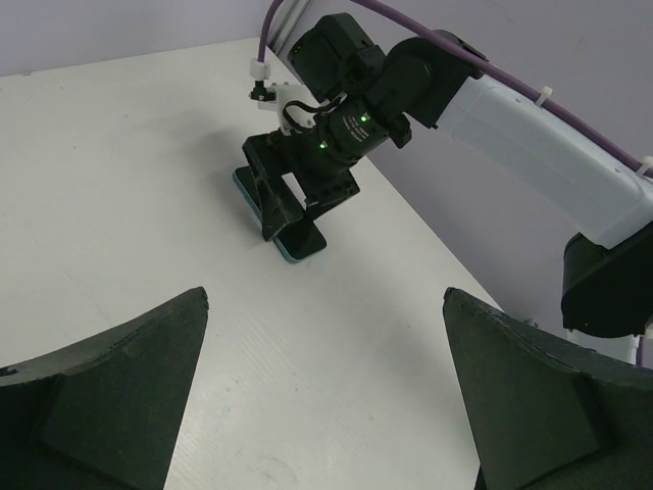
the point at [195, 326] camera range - 13.6 cm
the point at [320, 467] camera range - 39.6 cm
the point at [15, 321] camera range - 30.9 cm
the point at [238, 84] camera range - 61.3 cm
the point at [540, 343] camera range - 9.1 cm
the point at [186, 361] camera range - 12.7 cm
